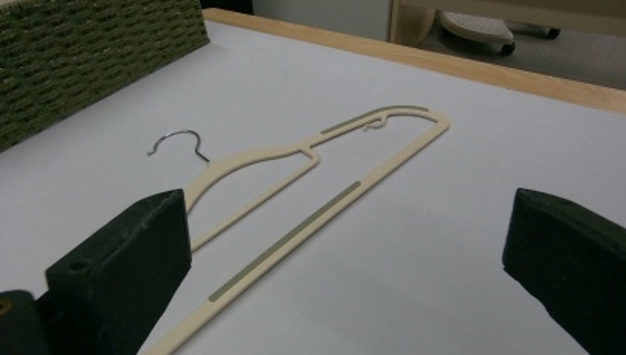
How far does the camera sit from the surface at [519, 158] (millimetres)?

300 mm

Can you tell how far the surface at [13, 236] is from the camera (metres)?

0.275 m

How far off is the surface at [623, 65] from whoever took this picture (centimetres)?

151.5 cm

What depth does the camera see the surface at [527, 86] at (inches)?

16.3 in

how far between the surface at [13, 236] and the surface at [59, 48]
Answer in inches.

8.3 in

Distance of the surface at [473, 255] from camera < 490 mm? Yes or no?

yes

